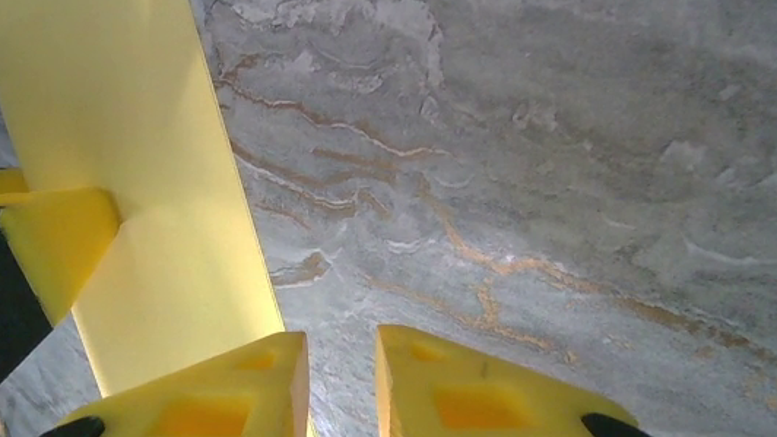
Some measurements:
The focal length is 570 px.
[request] How would the gripper need to translate, in its own coordinates, for its tips to touch the paper at pixel 116,124? Answer in a sentence.
[reply] Reaching the paper at pixel 116,124 means the fingers travel 70 mm left, 0 mm up and 94 mm forward.
